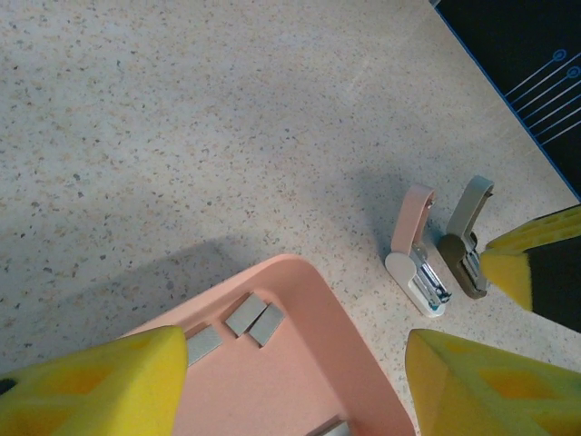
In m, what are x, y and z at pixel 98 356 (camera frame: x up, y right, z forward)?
(-0.029, -0.040, 0.072)

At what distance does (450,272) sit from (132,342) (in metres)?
0.31

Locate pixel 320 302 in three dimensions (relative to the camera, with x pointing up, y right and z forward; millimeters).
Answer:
(-49, 17, 207)

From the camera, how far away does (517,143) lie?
55.6cm

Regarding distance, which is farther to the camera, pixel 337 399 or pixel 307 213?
pixel 307 213

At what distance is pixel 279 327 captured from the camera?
0.728ft

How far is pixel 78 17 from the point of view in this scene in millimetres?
259

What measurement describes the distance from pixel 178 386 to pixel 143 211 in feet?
0.49

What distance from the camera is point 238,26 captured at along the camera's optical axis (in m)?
0.35

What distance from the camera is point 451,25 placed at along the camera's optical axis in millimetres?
692

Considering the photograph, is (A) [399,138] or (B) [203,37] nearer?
(B) [203,37]

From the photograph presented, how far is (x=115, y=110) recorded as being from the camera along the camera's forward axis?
0.24 meters

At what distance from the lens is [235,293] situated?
20.9 centimetres

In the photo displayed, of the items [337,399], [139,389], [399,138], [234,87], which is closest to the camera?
[139,389]

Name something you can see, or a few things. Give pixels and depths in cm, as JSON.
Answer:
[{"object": "spare grey strips", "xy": [245, 320], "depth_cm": 20.8}]

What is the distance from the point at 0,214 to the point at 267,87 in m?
0.23

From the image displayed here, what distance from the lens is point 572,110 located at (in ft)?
1.92

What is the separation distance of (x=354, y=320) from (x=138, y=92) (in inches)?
8.91
